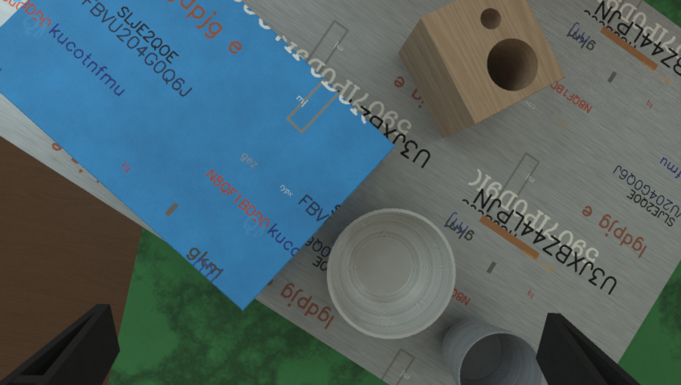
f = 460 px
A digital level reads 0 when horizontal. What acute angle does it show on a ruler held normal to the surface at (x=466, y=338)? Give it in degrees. 6°
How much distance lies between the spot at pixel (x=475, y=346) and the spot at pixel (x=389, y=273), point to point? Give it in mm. 92 mm
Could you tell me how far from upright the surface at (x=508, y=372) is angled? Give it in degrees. 7°
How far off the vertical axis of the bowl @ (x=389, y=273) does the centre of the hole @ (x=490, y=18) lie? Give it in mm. 188 mm
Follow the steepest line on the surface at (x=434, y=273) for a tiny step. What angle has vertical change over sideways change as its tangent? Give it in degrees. 50°
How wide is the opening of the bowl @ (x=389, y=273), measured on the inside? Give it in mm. 92 mm
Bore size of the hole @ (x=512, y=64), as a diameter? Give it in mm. 36 mm
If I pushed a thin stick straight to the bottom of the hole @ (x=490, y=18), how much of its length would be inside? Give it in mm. 11 mm
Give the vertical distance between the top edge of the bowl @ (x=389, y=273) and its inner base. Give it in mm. 36 mm
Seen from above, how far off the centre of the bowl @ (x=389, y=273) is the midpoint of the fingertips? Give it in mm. 65 mm
